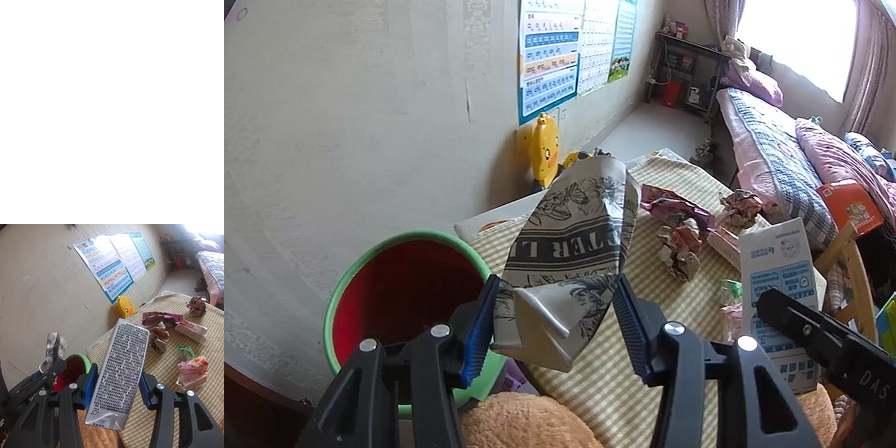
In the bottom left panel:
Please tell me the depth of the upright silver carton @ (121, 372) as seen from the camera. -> 9.0 cm
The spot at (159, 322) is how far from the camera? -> 33.1 cm
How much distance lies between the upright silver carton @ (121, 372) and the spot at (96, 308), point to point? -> 69.5 cm
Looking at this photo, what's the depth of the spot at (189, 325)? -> 25.6 cm
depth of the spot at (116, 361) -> 9.2 cm
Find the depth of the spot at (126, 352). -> 9.6 cm
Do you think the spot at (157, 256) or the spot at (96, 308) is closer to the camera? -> the spot at (96, 308)
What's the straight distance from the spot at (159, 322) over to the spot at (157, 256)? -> 173.5 cm
